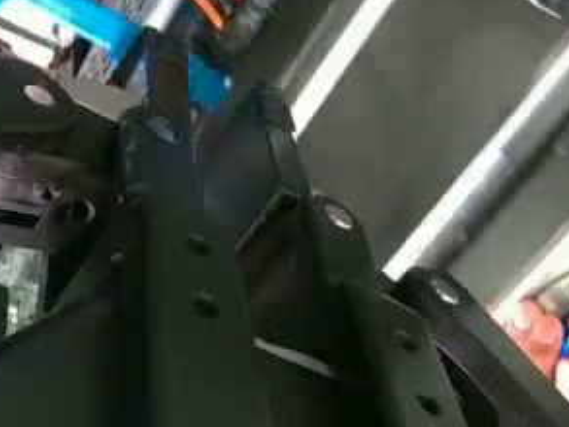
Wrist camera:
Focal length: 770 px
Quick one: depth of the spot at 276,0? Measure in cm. about 16.2 cm
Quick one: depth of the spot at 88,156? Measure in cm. about 10.8 cm
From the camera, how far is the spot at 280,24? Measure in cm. about 16.6 cm
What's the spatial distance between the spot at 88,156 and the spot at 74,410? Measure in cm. about 4.7 cm
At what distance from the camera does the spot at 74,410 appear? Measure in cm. about 7.1 cm
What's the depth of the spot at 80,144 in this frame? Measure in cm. about 10.7 cm
